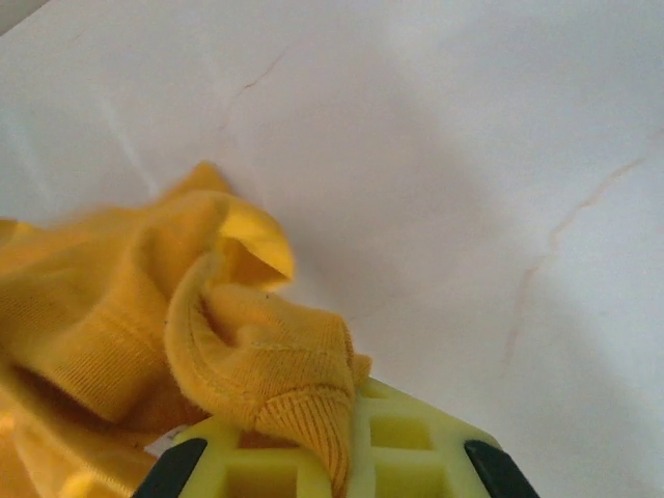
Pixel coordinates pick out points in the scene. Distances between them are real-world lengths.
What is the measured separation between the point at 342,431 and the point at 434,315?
0.648ft

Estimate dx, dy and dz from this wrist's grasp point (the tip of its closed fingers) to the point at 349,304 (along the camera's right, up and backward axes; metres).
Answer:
(0.011, -0.004, -0.181)

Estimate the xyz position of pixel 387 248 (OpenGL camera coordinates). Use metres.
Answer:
(0.038, 0.000, -0.270)

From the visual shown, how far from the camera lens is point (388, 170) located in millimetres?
277

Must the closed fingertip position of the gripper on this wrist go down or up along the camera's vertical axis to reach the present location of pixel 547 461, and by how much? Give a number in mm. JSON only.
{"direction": "down", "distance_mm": 81}

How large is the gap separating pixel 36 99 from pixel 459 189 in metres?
0.472

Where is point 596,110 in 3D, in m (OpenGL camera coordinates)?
(0.154, 0.080, -0.233)

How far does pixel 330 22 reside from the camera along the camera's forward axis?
31.3 centimetres

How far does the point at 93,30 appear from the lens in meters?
0.430

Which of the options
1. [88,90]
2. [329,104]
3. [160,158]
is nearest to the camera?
[329,104]

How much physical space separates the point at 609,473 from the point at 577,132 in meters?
0.185

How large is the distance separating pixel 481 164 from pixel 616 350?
0.417 ft

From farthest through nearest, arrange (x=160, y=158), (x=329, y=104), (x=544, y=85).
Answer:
1. (x=160, y=158)
2. (x=329, y=104)
3. (x=544, y=85)

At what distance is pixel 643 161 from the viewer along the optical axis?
8.68 inches

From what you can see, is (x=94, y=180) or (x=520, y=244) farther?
(x=94, y=180)

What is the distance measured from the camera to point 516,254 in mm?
239

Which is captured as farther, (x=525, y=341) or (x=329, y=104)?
(x=329, y=104)

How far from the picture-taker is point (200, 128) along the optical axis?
0.349 metres

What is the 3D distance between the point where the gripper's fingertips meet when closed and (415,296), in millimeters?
173

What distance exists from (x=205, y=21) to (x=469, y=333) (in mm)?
346

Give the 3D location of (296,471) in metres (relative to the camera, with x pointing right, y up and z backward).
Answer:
(-0.005, -0.032, -0.059)

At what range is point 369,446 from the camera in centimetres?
6.3

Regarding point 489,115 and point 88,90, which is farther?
point 88,90

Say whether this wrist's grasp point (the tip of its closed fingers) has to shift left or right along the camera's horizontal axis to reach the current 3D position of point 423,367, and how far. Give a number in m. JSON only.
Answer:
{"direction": "right", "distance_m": 0.056}

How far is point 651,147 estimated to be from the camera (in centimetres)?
22.0

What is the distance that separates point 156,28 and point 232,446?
0.438m

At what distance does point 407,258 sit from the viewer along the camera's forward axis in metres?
0.264
